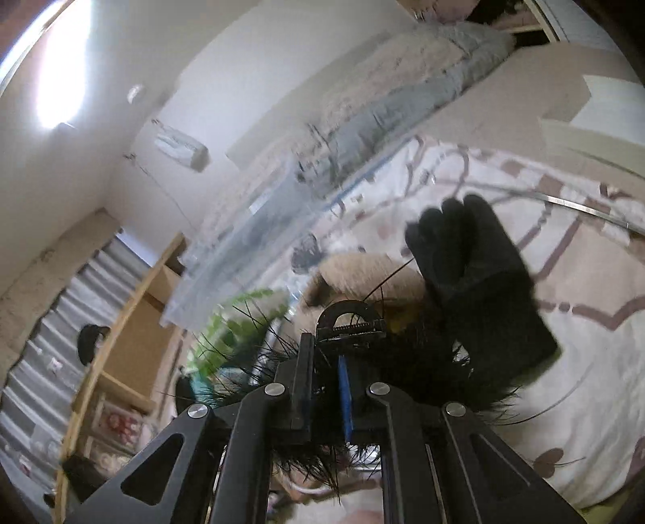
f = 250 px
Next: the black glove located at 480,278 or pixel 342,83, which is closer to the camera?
the black glove located at 480,278
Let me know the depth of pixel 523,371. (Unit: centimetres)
about 13.7 centimetres
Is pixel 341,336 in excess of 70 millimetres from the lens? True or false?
true
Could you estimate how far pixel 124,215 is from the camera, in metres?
about 1.210 metres
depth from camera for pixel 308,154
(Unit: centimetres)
about 81.9 centimetres
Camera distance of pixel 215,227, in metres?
about 0.969 metres
